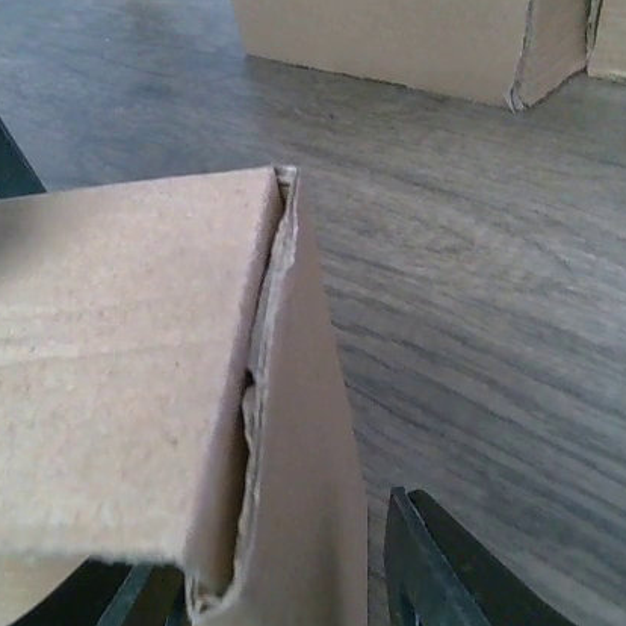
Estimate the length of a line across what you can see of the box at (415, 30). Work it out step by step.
Actual span ≈ 18.8 cm
Edges: (239, 30), (585, 30)
Span in pixels = 585 − 239 = 346 px
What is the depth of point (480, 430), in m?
0.162
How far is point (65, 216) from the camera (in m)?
0.085
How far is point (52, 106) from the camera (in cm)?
37.1
